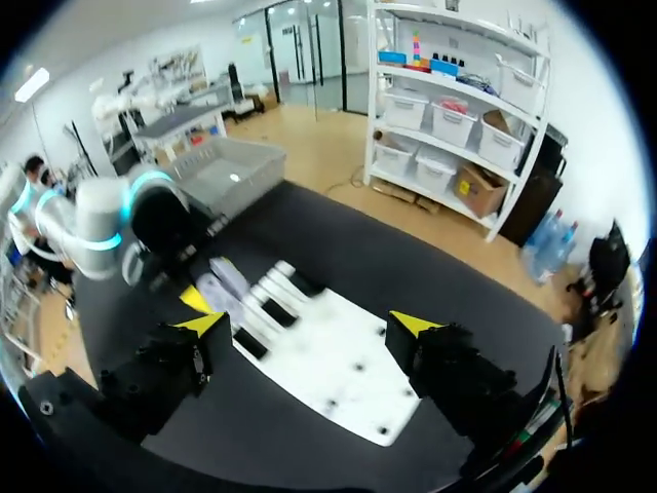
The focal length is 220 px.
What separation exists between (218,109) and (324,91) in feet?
8.342

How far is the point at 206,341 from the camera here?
7.7 centimetres

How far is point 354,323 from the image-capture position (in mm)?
287

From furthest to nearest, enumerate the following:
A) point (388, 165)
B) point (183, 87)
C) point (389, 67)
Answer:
point (183, 87) > point (388, 165) > point (389, 67)

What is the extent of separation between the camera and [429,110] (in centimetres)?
111.4

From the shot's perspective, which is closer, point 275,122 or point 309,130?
point 309,130

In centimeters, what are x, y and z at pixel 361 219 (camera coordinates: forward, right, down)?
(43.1, 9.2, -4.1)

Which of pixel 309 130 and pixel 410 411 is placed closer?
pixel 410 411

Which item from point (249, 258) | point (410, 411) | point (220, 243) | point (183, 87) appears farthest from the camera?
point (183, 87)

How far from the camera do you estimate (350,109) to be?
3.096m

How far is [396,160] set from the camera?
1.447 m

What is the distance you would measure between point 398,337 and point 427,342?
0.082ft

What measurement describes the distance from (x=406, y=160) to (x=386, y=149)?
0.536 ft

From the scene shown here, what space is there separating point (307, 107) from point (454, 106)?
306.6cm

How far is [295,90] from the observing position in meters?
3.302

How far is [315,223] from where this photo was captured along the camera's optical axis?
1.404ft

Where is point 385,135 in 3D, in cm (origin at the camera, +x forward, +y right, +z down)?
(134.6, 48.8, -73.4)

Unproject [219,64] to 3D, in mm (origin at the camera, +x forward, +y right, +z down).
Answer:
(2870, -1883, -3419)

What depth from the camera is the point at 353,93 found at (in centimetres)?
287.1

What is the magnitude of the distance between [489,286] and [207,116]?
1710 millimetres

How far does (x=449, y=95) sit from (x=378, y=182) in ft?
3.203

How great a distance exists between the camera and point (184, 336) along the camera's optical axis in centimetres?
6.8

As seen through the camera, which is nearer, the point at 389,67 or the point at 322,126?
the point at 389,67
